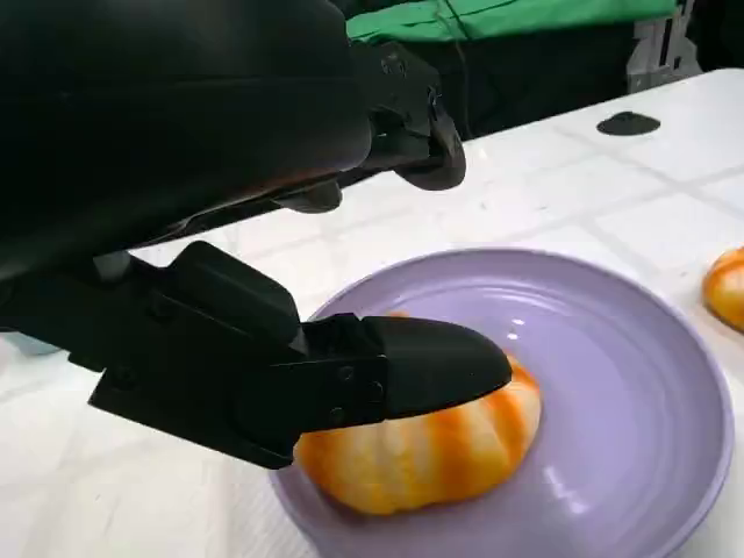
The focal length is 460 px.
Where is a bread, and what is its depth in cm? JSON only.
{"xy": [430, 446], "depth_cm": 17.3}
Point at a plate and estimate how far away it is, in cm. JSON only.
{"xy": [628, 385], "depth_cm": 21.3}
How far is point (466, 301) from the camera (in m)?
0.280
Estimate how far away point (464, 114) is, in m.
0.734
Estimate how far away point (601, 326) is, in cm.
24.2
